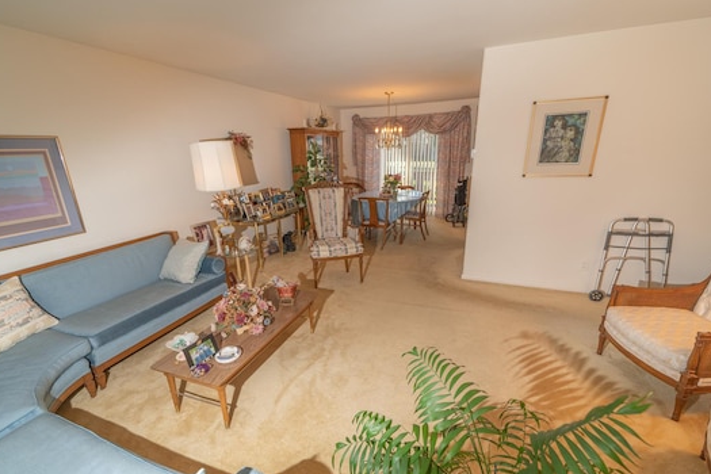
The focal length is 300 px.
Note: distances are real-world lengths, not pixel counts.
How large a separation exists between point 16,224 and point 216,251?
166cm

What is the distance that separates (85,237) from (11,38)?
1.52 m

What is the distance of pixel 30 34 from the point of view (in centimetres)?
235

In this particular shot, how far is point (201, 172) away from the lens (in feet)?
7.82

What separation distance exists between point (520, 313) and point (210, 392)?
2.87 metres

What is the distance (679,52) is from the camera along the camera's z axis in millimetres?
2756

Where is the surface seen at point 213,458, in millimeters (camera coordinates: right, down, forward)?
(-782, 1222, 1588)

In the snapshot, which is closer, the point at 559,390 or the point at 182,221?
the point at 559,390

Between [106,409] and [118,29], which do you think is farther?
[118,29]

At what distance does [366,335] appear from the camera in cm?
272

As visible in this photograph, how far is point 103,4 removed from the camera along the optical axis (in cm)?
202

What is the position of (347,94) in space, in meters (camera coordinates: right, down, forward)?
(-0.15, -2.43, 5.40)

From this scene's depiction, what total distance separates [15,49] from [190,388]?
2.79 m

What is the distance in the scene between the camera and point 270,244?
4946 millimetres

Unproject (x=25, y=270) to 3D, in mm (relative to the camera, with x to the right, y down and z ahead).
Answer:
(-2530, 266, 2274)

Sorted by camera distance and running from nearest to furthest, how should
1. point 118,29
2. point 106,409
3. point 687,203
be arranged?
1. point 106,409
2. point 118,29
3. point 687,203

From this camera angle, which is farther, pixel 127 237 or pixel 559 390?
pixel 127 237

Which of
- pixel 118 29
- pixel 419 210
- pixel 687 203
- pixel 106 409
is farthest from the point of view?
pixel 419 210

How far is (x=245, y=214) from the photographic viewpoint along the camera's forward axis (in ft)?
14.4

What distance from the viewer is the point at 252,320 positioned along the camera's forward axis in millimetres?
2132

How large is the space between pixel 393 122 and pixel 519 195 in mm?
4134

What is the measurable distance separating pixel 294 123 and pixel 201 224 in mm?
2867

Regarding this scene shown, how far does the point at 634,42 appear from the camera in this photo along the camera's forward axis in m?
2.83
